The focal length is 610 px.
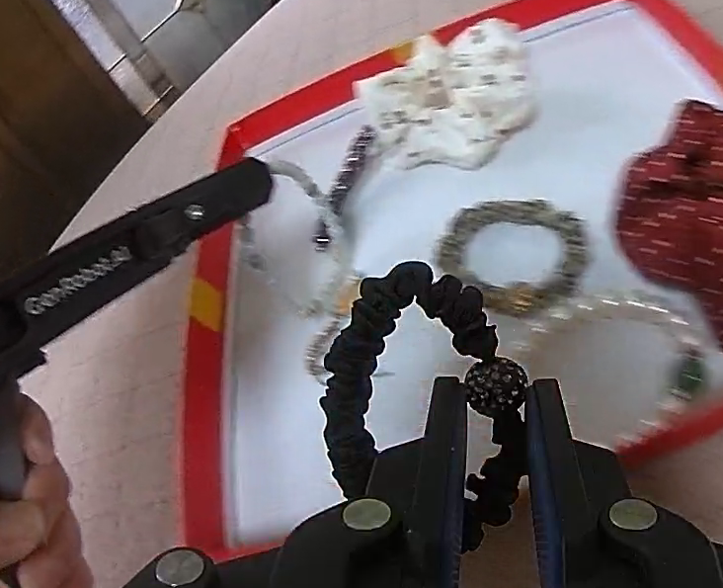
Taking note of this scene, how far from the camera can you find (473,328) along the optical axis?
0.136 meters

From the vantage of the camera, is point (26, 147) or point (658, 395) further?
point (26, 147)

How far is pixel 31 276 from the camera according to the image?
0.414ft

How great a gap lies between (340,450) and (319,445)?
100 millimetres

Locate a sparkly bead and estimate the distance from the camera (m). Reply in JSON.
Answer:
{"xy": [496, 384], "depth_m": 0.127}

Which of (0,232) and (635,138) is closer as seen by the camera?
(635,138)

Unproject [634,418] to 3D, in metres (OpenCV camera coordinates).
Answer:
(0.087, 0.042, 0.180)

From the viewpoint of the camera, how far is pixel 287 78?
445 mm

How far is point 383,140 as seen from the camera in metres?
0.291

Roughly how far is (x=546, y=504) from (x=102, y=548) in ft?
0.846

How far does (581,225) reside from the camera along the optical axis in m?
0.220

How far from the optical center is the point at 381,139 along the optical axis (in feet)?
0.958

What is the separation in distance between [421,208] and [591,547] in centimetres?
21.9

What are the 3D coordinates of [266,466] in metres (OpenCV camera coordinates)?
(-0.041, 0.070, 0.241)

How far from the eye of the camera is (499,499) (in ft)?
0.397

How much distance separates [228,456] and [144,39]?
773 millimetres

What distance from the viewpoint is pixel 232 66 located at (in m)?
0.515
